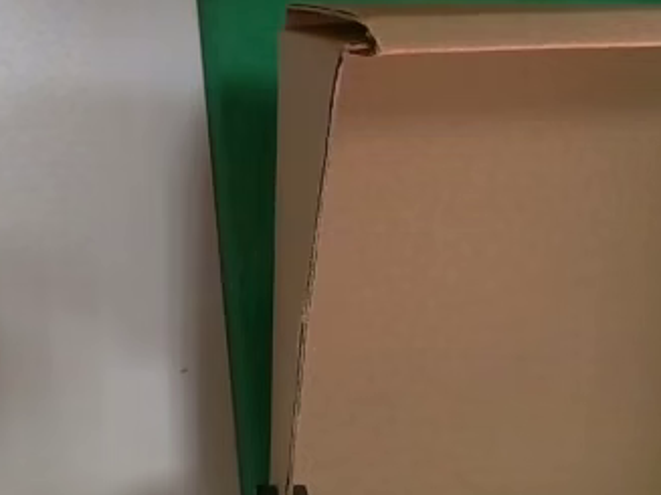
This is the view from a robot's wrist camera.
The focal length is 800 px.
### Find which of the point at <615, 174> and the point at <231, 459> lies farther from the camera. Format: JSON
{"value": "point at <231, 459>"}

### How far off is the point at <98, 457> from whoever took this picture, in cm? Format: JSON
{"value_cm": 22.8}

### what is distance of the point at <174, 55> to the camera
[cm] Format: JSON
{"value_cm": 23.4}

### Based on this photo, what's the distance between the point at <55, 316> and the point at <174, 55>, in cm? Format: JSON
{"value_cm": 8.5}

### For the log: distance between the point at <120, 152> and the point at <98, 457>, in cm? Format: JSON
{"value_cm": 9.0}

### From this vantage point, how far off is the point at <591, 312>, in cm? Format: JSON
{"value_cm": 22.4}

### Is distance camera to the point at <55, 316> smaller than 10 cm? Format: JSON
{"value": false}

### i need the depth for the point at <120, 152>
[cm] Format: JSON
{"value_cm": 22.5}

